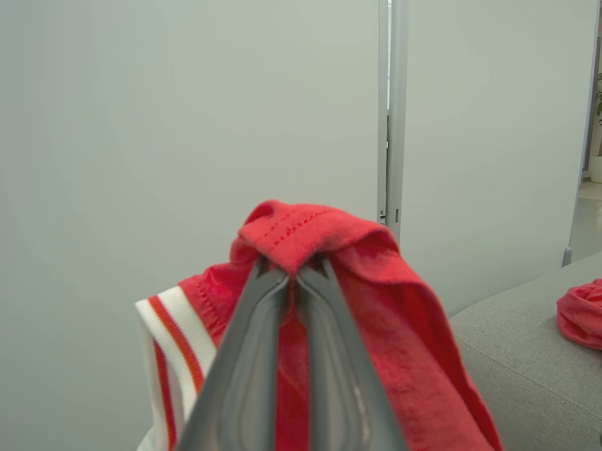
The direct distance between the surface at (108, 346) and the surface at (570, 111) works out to 156.9 cm.
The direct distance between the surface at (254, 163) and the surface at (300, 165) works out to 10.3 cm.
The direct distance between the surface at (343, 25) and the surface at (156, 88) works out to 40.7 cm.
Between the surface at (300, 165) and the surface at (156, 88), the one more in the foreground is the surface at (156, 88).
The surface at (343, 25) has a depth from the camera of 62.9 cm.
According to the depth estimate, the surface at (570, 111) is 110.2 cm from the camera.
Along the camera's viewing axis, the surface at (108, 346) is 54.2 cm out.
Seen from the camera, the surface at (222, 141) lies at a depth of 56.5 cm.
